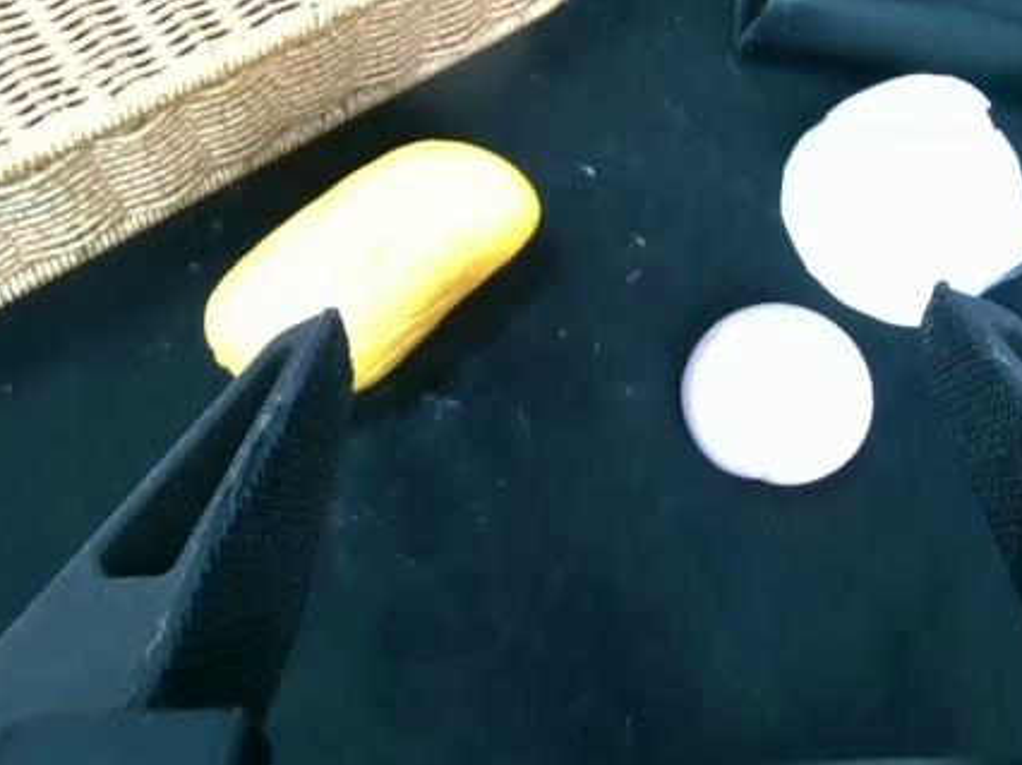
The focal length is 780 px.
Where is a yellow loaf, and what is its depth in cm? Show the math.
Pixel: (425, 221)
Endpoints: (310, 204), (428, 330)
Span in the image = sqrt((428 - 310)^2 + (330 - 204)^2) = 173 px
True span: about 5.6 cm
Distance = focal length * true span / span in the image = 780 * 5.6 / 173 = 25.2 cm
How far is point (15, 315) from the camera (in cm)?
26.2
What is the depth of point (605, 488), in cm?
28.8
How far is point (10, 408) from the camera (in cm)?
25.4
